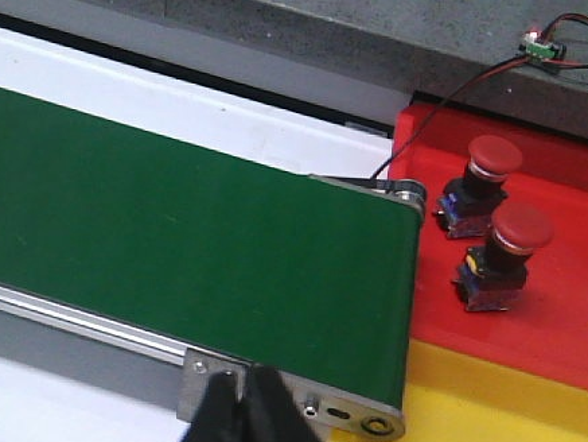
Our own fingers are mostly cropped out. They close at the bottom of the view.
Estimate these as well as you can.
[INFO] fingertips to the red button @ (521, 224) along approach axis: 29.7 centimeters.
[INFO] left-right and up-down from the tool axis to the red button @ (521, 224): 17.2 centimeters right; 6.5 centimeters down.
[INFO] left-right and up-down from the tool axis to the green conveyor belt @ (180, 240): 3.7 centimeters left; 6.1 centimeters down.
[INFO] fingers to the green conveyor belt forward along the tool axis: 25.5 centimeters.
